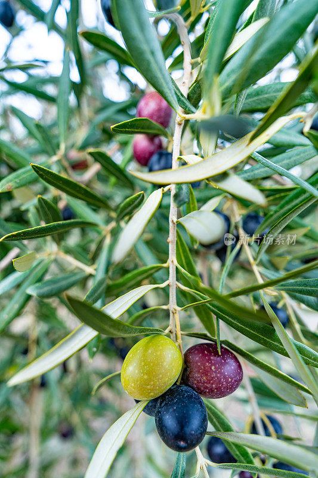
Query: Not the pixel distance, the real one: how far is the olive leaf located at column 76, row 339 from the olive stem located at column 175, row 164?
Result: Somewhere around 66 mm.
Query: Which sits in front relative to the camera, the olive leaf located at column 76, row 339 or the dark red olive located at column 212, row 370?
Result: That's the olive leaf.
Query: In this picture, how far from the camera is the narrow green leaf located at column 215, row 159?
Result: Approximately 113 mm.
